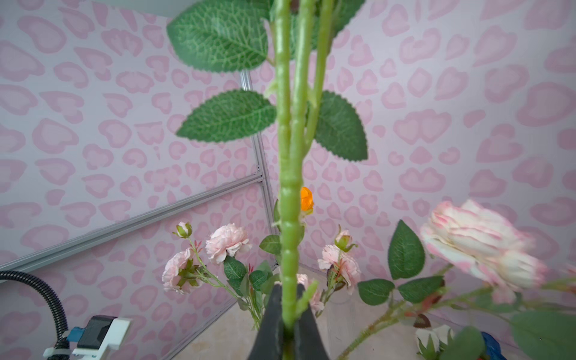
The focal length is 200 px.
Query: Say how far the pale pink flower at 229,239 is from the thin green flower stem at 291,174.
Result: 30.7 centimeters.
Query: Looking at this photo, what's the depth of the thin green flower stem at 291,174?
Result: 5.9 centimeters.
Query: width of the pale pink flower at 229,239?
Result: 5.0 centimeters.
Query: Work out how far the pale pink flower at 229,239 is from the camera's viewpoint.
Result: 33.5 centimeters.
